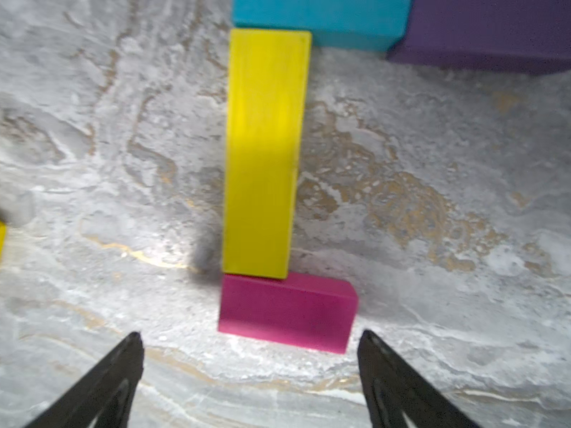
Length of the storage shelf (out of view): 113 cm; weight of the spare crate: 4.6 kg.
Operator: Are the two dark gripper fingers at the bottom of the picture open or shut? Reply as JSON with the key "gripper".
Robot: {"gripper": "open"}
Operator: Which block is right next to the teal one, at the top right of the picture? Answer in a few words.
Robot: The purple block
Operator: At what distance from the camera does the point at [273, 264] appear?
Robot: 4.2 inches or so.
Operator: camera to the long yellow block located at [262, 152] distance pls
Robot: Around 3.7 inches.
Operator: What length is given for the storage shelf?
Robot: The storage shelf is given as 113 cm long.
Operator: Determine whether the point at [180, 110] is positioned farther from the camera than the point at [402, 322]. True or false?
Robot: False.
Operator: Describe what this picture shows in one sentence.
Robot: A gripper's two dark fingers are over a grey and brown marbled surface with yellow, magenta, teal and purple blocks on it.
